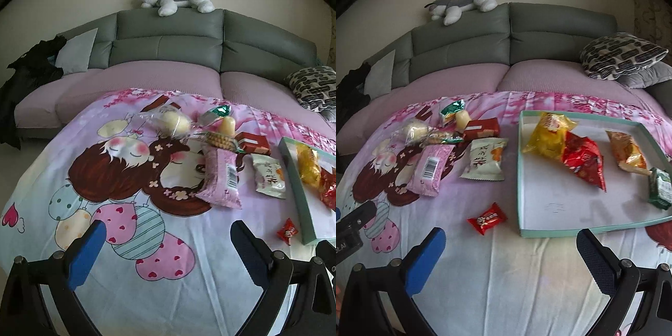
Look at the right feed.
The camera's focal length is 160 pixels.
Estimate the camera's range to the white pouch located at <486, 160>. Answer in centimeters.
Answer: The camera is 23.6 centimeters from the white pouch located at <486, 160>.
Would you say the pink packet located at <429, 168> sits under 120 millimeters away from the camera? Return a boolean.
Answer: False
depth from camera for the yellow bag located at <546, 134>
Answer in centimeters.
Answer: Its depth is about 22.1 centimeters.
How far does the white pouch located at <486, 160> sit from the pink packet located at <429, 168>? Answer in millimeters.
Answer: Straight line: 90 millimeters.
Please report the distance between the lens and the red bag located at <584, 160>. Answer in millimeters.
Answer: Approximately 194 millimeters.
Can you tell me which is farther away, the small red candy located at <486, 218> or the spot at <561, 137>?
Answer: Farther: the spot at <561, 137>
